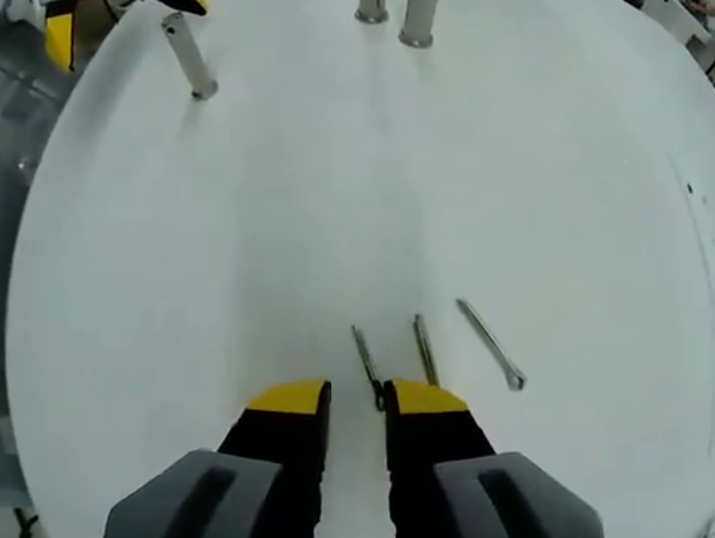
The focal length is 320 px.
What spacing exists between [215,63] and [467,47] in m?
0.188

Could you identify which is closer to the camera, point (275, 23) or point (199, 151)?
point (199, 151)

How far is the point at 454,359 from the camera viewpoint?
0.427 ft

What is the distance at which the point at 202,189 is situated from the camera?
14.8cm

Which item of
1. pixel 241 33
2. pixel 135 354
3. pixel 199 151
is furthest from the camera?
pixel 241 33

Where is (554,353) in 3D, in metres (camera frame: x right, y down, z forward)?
(0.097, 0.043, 0.130)

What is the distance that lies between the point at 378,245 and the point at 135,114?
195 millimetres

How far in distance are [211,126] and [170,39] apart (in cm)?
6.1

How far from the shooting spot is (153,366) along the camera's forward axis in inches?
4.91

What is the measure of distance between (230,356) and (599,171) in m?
0.242

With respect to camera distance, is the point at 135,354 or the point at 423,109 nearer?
the point at 135,354

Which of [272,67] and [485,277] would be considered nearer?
[485,277]

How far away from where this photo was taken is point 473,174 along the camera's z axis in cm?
15.4

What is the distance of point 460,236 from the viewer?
14.5 centimetres

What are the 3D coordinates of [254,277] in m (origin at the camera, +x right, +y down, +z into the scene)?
(-0.046, 0.004, 0.138)

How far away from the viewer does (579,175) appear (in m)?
0.157

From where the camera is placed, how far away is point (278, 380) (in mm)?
126

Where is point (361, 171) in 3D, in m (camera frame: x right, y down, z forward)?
(0.002, -0.049, 0.152)

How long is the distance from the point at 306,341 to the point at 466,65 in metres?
0.203

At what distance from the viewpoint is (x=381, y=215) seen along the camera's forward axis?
5.76 inches

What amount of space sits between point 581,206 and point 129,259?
0.844ft

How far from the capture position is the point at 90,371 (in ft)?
0.396

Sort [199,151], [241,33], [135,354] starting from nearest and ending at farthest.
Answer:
[135,354], [199,151], [241,33]
